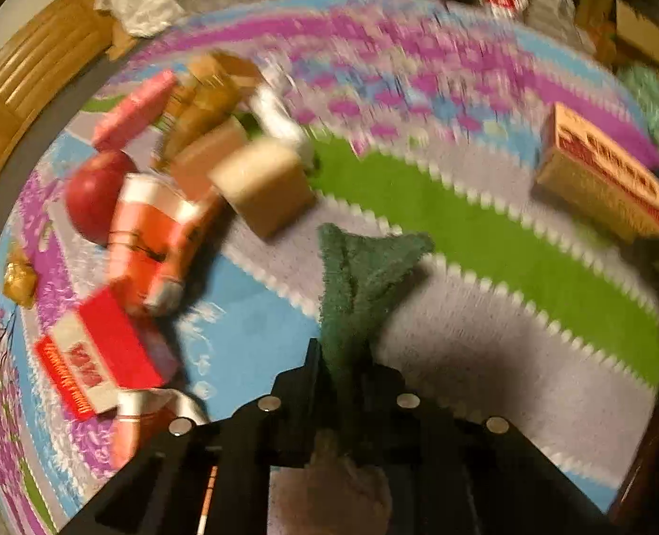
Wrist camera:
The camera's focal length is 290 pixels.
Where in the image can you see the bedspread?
<502, 258>
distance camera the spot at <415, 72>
Estimated at 21.3 cm.
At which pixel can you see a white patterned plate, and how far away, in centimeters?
I'd need a view that shows the white patterned plate, and this one doesn't.
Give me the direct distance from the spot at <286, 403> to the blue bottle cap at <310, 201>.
The camera can't see the blue bottle cap from here.
